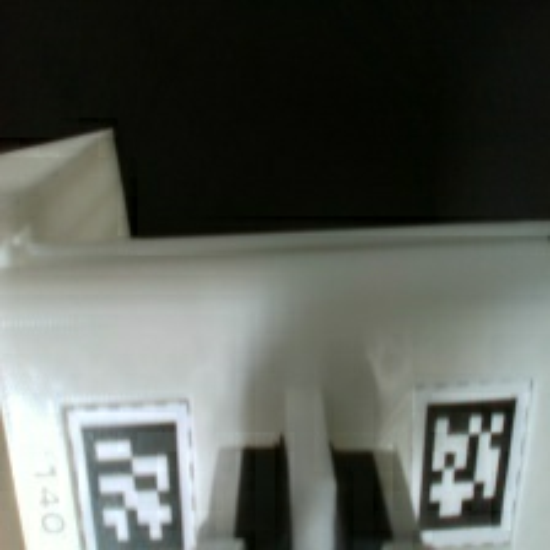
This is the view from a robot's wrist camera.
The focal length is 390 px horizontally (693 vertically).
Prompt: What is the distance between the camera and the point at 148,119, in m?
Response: 0.127 metres

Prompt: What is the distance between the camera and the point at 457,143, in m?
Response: 0.124 metres

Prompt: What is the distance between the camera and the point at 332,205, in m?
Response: 0.130 metres

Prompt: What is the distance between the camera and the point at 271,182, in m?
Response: 0.129 metres

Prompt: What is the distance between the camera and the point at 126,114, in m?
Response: 0.127 metres

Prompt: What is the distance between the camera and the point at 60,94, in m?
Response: 0.126 metres

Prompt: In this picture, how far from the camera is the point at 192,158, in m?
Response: 0.129 metres

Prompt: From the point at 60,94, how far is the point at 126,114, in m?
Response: 0.022 metres

